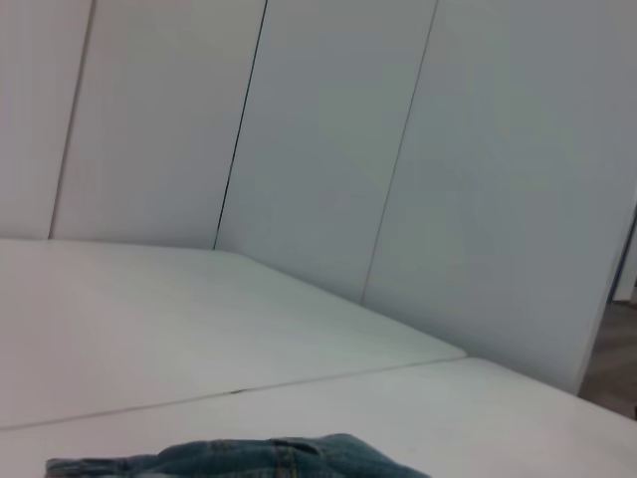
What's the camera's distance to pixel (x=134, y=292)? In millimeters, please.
Close to 840 mm.

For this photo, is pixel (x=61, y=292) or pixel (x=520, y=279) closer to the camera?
That's pixel (x=61, y=292).

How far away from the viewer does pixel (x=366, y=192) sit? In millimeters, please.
Somewhere near 1167 mm.

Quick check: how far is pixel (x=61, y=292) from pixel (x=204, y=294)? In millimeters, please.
Around 219 mm.

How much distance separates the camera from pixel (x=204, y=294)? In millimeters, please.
Roughly 920 mm from the viewpoint.

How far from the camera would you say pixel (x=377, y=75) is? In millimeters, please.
1169 mm.

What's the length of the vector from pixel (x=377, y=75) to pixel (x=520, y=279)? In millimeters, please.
Roughly 474 mm in a straight line.

